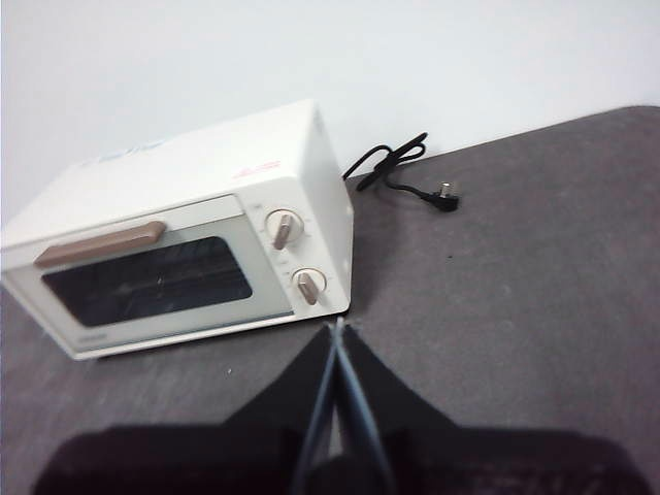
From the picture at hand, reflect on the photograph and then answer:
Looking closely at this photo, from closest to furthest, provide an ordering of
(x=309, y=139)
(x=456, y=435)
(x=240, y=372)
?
(x=456, y=435) < (x=309, y=139) < (x=240, y=372)

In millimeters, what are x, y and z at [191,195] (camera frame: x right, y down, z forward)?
(-140, -48, 444)

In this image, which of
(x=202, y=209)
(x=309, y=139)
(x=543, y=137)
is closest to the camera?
(x=202, y=209)

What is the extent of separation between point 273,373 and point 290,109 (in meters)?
0.31

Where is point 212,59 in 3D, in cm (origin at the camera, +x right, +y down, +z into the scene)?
(-19.1, -28.5, 71.2)

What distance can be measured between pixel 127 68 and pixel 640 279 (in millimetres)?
746

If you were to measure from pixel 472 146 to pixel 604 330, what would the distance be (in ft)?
1.43

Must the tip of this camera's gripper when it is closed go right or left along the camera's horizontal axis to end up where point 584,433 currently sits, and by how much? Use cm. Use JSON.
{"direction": "right", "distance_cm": 19.5}

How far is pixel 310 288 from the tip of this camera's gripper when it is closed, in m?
0.35

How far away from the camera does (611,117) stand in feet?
2.44

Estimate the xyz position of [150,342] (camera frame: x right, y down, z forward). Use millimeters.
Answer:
(-228, 118, 567)

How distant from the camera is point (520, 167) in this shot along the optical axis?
2.308ft

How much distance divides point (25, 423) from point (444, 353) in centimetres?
49.9

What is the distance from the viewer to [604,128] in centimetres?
72.4

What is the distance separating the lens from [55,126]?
77.9 centimetres

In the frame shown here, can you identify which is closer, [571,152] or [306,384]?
[306,384]

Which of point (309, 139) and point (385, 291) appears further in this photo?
point (385, 291)

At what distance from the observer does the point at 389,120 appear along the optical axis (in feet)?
2.52

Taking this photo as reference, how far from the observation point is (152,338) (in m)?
0.56

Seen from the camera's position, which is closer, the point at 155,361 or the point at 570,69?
the point at 155,361

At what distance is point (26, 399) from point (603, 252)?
0.72 m

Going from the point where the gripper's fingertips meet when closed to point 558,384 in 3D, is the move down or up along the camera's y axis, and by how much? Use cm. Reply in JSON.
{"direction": "down", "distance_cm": 9.5}

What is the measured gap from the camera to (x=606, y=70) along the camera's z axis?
2.357ft

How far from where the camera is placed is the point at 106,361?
606 millimetres

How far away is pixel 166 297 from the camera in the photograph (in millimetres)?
525

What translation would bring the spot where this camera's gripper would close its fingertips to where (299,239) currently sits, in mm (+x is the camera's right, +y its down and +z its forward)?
(-38, -32, 326)

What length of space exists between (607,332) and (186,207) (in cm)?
41.3
